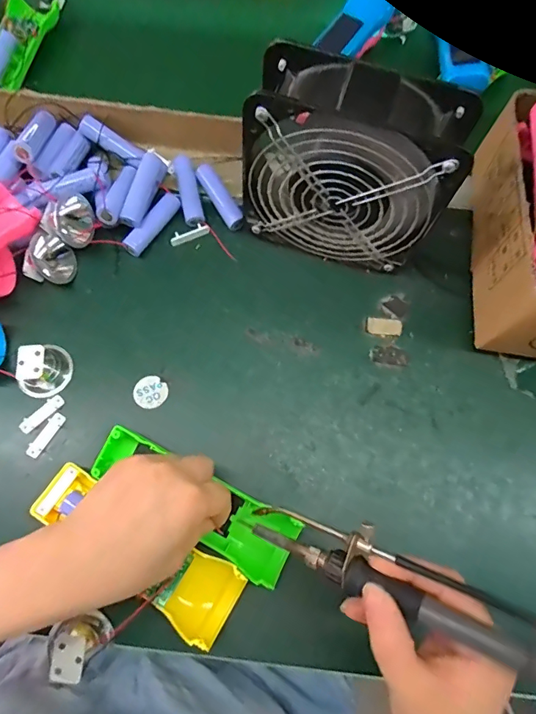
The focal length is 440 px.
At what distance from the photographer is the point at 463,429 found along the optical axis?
35.7cm

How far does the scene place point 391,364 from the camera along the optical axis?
37.0cm

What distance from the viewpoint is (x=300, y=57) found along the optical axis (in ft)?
0.947

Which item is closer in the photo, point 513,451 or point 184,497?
point 184,497

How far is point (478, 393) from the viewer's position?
366 mm

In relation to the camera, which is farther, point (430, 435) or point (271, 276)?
point (271, 276)

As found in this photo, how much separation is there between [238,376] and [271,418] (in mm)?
45

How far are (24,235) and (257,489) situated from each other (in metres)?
0.282

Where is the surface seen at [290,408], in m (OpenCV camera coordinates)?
(0.019, 0.042, 0.356)

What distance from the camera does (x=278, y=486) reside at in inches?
13.30

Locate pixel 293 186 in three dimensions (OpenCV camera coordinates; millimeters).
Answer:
(19, -126, 323)

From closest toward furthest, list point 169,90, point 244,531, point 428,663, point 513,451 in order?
point 428,663
point 244,531
point 513,451
point 169,90

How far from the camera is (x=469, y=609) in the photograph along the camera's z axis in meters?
0.218

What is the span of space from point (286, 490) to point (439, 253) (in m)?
0.255

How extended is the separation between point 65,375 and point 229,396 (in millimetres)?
137

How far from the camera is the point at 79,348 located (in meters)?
0.373

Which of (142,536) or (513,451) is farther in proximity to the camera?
(513,451)

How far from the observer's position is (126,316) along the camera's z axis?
1.259 feet

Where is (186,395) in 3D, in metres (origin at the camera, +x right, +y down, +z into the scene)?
(-0.067, 0.032, 0.358)

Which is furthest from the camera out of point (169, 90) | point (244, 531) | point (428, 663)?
point (169, 90)

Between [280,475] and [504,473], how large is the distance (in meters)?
0.179

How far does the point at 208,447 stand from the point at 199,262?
16.8 centimetres

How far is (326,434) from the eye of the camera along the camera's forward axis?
35.0 centimetres
